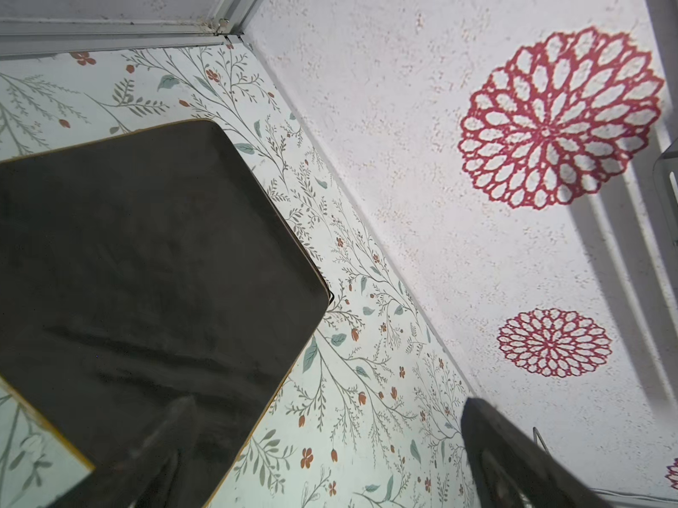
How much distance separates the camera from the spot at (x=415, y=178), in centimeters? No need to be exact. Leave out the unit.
48
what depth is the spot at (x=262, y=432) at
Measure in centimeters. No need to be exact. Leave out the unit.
26
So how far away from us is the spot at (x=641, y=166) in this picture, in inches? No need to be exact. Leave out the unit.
15
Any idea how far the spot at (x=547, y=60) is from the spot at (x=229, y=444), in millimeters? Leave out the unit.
491
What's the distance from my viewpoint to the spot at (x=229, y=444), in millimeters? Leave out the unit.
183
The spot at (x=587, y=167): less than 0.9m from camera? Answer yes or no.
Yes
